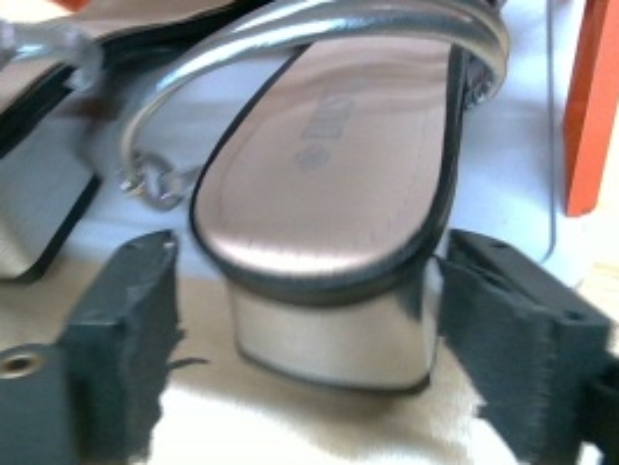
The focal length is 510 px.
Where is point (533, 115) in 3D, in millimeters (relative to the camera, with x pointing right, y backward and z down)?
(74, -175, -39)

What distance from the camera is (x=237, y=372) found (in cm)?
14.7

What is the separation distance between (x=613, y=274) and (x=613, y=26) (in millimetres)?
65

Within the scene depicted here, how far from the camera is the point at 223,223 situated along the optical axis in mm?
101

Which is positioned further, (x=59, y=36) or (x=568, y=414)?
(x=59, y=36)

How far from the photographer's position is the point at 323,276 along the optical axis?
0.092 m

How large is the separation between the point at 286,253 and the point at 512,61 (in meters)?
0.141

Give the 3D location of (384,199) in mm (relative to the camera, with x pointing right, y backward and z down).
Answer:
(14, -99, -6)

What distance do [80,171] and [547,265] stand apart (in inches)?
6.15

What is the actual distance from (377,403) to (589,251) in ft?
0.228

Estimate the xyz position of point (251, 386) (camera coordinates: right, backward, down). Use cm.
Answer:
(-1.7, -14.4, 4.4)

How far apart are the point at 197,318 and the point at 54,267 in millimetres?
63

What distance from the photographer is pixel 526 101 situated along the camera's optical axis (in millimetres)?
179

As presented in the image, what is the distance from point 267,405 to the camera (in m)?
0.140

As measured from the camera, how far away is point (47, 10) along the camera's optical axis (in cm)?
29.5

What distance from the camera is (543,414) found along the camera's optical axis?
7.3cm

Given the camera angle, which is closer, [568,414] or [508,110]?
[568,414]

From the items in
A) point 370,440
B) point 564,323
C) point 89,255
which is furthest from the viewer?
point 89,255

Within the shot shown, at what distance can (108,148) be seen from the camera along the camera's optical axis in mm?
201

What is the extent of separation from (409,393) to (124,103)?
16.6 centimetres

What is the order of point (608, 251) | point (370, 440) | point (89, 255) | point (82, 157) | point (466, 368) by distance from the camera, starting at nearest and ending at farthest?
point (466, 368), point (370, 440), point (608, 251), point (89, 255), point (82, 157)

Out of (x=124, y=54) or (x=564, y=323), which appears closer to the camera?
(x=564, y=323)

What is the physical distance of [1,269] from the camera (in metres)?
0.162
